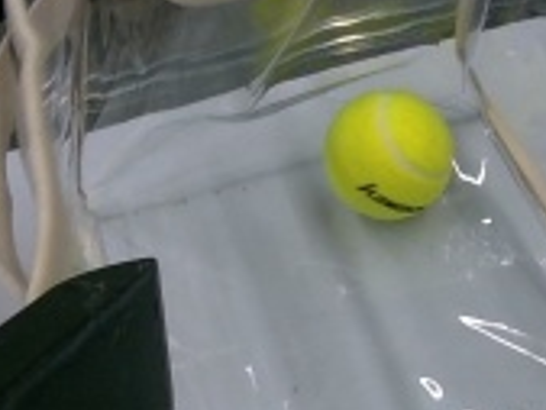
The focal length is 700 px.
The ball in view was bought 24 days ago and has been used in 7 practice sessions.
<question>The ball @ (389, 156): how much farther than point (27, 334)? Report lengths in centimetres. Roughly is fine. Leave out the unit.</question>
<answer>28</answer>
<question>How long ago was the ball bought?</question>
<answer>24 days ago</answer>
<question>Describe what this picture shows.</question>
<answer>A yellow-green tennis ball with dark lettering rests on a pale surface covered by shiny clear plastic, with a dark angular object and beige strips near the edges.</answer>
<question>Tell me if point (492, 321) is beyond 60 centimetres from the camera.</question>
<answer>nope</answer>
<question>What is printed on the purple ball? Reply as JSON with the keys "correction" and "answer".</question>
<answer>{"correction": "The ball is yellow-green, not purple.", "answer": "Dark lettering is printed on it."}</answer>
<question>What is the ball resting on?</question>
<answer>The ball is on a pale surface with shiny clear plastic.</answer>
